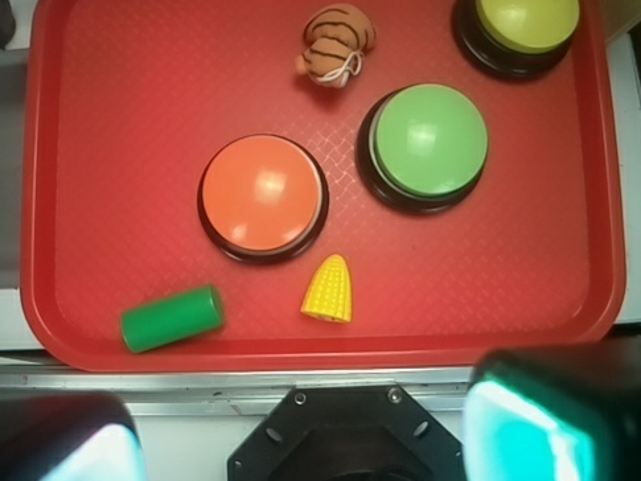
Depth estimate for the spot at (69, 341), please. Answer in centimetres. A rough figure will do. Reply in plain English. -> 26cm from the camera.
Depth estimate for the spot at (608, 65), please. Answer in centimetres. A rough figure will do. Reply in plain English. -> 31cm from the camera.
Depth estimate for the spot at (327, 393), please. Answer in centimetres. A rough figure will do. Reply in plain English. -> 25cm from the camera.
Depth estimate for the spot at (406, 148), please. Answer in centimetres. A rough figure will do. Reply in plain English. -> 26cm from the camera.
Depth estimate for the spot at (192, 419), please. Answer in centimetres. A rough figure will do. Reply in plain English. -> 27cm from the camera.
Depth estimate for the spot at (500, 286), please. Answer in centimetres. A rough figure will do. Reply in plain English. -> 29cm from the camera.
